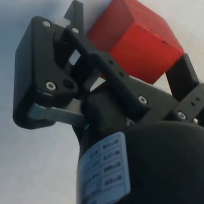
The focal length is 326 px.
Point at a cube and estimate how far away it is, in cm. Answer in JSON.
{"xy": [134, 44], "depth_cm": 22.4}
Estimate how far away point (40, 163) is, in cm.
37.3
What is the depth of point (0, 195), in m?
0.402
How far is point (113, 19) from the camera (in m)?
0.242
